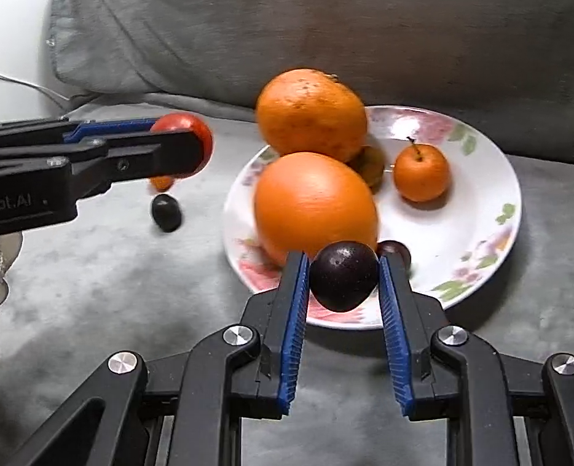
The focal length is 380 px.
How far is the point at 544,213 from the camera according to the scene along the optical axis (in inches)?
8.10

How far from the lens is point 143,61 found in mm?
395

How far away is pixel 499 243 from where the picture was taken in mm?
173

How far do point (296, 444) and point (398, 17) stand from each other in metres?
0.257

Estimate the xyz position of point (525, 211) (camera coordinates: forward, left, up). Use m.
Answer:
(0.212, -0.154, 0.009)

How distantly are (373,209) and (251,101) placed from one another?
0.219 metres

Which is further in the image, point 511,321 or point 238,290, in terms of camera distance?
point 238,290

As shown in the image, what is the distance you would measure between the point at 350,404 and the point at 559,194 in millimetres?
193

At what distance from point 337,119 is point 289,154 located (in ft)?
0.111

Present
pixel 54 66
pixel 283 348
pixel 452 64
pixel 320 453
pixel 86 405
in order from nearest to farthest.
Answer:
pixel 86 405
pixel 283 348
pixel 320 453
pixel 452 64
pixel 54 66

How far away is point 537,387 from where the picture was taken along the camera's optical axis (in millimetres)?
63

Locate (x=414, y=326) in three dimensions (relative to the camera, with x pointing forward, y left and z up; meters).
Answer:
(0.083, -0.029, -0.023)

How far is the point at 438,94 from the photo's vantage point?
244mm

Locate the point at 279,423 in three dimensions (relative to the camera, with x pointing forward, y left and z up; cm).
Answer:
(17.3, 0.7, -9.6)

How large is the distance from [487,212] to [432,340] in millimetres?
148

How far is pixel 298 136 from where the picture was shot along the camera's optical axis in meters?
0.210

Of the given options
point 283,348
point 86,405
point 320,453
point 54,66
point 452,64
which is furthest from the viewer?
point 54,66

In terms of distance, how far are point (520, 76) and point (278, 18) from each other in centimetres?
18.1

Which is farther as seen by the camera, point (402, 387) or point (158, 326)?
point (158, 326)

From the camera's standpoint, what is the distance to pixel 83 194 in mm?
113

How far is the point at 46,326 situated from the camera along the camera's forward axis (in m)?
0.244

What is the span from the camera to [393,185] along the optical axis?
0.235 m

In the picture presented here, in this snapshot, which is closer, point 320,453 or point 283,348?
point 283,348
